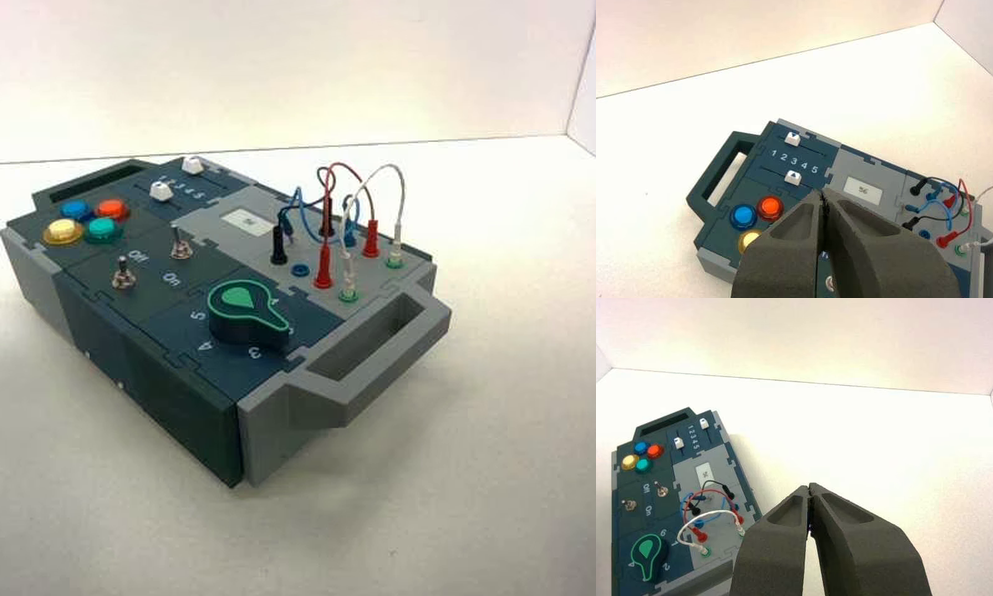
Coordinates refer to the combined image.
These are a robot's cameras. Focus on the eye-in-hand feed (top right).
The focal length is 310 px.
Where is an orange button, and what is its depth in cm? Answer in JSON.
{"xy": [769, 208], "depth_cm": 36.5}
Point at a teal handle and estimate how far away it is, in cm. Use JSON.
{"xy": [714, 180], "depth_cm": 38.9}
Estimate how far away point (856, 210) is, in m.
0.111
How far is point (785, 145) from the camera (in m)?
0.428
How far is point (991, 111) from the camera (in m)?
0.654
